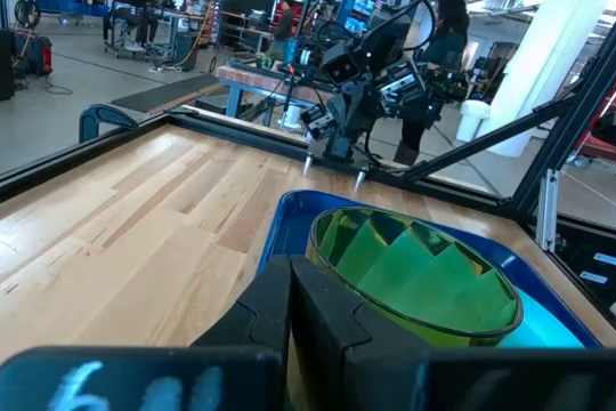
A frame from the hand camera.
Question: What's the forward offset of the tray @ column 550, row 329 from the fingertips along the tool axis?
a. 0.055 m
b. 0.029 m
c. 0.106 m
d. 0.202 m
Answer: d

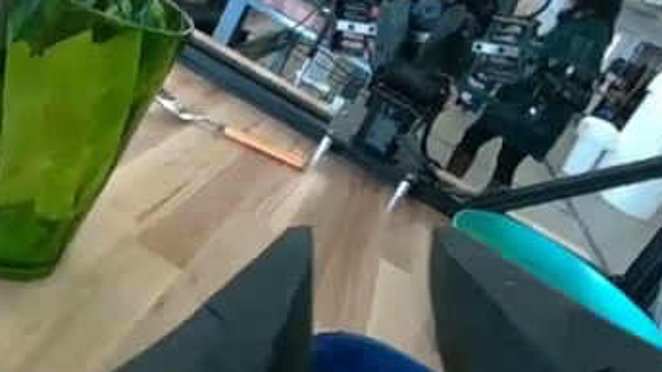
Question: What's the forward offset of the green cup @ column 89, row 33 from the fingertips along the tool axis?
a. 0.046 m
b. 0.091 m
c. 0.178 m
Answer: c

